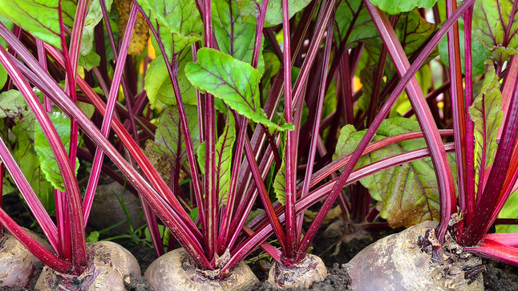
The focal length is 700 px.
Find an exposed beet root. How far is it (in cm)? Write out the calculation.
Pixel: (413, 279)
Edges: (350, 277), (482, 280)
Size in the image = sqrt((482 - 350)**2 + (280 - 277)**2) = 132 px
Physical size ~ 9.7 cm
Depth = focal length * physical size / size in the image = 700 * 9.7 / 132 = 51.4 cm
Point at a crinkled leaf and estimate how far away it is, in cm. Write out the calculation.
Pixel: (486, 120)
Edges: (476, 181), (491, 64)
Size in the image = sqrt((491 - 476)**2 + (181 - 64)**2) = 118 px
Physical size ~ 8.1 cm
Depth = focal length * physical size / size in the image = 700 * 8.1 / 118 = 48.1 cm
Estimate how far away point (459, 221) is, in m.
0.505
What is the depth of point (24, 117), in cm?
55.1
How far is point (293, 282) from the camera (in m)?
0.541
